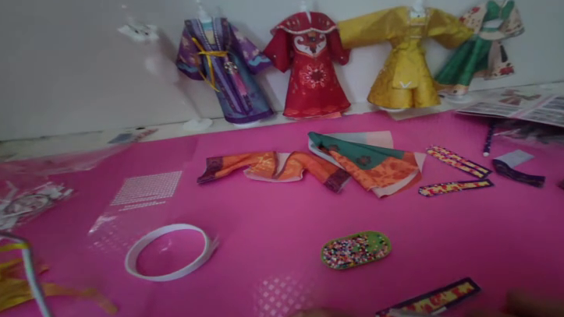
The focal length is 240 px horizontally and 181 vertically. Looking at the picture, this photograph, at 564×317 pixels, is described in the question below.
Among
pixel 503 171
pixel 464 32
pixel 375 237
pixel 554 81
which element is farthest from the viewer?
pixel 554 81

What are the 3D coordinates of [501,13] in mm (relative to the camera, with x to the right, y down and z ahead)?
(377, -334, 356)

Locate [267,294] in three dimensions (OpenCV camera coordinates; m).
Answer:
(-0.012, 0.172, 0.238)

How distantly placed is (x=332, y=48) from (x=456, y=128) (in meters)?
0.307

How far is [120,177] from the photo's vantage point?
0.441 metres

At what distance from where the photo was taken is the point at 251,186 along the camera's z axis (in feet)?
1.240

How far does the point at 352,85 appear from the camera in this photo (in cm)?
52.1

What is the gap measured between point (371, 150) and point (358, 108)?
0.715 ft

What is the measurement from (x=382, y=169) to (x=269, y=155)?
18.9 cm

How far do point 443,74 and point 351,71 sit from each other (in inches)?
8.16

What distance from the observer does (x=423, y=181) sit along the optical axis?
0.318 metres

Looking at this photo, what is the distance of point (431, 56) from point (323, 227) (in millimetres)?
528

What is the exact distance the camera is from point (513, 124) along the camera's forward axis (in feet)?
1.249

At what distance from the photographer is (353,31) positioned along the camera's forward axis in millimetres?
409

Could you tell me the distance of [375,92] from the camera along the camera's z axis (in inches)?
18.58

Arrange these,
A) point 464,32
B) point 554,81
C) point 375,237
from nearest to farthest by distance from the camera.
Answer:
point 375,237 → point 464,32 → point 554,81

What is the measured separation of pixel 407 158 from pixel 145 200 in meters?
0.389

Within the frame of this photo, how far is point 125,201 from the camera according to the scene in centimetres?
39.8

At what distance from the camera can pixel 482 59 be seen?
1.369 ft

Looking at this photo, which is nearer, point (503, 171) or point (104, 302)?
point (104, 302)

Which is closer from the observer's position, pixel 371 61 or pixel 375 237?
pixel 375 237

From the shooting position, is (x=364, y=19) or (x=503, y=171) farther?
(x=364, y=19)

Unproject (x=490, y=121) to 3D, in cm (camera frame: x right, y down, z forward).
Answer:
(40.8, -9.7, 41.0)
